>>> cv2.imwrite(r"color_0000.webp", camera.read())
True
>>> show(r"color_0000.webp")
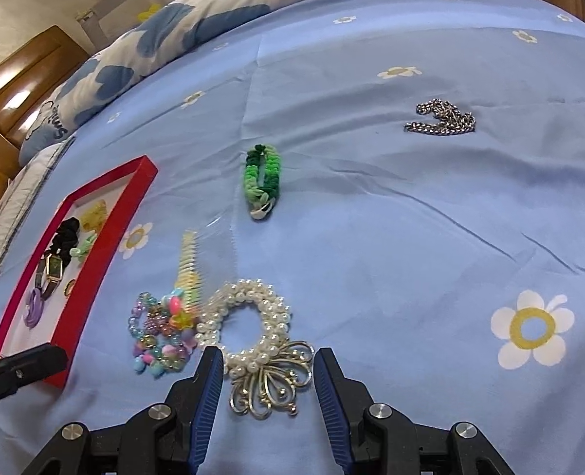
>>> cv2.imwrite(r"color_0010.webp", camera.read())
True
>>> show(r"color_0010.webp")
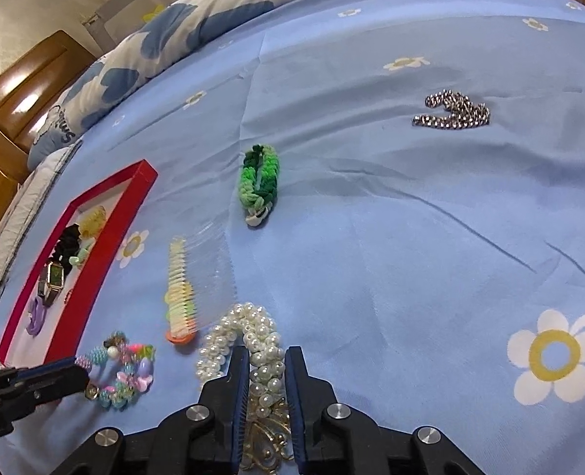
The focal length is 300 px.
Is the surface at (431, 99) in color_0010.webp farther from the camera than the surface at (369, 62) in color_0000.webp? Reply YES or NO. NO
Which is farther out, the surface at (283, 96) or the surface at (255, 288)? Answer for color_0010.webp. the surface at (283, 96)
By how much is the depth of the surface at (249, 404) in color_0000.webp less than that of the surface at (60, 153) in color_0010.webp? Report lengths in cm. 57.2cm
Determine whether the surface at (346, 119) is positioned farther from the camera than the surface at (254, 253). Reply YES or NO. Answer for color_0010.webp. YES
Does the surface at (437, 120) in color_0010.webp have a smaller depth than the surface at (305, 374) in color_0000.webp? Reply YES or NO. NO
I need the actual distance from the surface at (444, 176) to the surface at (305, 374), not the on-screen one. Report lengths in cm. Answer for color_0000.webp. 15.6cm
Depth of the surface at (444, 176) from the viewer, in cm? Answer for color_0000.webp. 18.6cm
